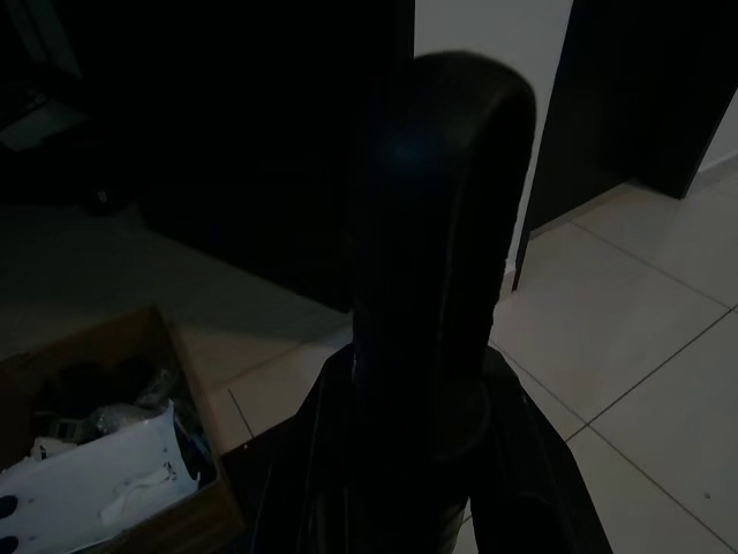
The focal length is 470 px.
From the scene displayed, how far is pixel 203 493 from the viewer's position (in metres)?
0.648

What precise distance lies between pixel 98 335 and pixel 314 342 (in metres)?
0.434

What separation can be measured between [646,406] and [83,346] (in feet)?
3.603

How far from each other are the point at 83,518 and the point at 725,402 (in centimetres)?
111.7

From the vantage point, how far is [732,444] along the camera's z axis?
2.744 ft

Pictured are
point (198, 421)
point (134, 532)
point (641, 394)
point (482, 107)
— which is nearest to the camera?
point (482, 107)

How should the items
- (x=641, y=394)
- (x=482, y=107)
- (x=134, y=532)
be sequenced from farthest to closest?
(x=641, y=394), (x=134, y=532), (x=482, y=107)

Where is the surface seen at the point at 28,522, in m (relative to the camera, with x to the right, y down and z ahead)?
(-0.457, 0.342, 0.636)

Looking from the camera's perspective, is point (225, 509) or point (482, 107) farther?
point (225, 509)

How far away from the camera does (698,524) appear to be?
747 mm

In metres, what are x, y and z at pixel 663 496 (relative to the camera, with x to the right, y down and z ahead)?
(0.499, 0.381, 0.780)

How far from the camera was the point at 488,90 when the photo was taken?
6.7 cm

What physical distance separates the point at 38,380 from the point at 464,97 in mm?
1073

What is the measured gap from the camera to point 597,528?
0.209ft

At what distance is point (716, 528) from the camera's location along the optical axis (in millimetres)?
744

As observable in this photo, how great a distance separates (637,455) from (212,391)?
0.818m

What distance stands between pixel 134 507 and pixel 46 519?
0.355 ft

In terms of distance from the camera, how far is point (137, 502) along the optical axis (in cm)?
67.7

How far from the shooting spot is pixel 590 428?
87.4cm

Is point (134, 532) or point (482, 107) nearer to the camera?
point (482, 107)

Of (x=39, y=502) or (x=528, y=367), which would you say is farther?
(x=528, y=367)

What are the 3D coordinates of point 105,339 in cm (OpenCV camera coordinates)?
(-51.8, 13.9, 92.7)

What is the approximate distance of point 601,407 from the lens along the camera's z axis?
902mm
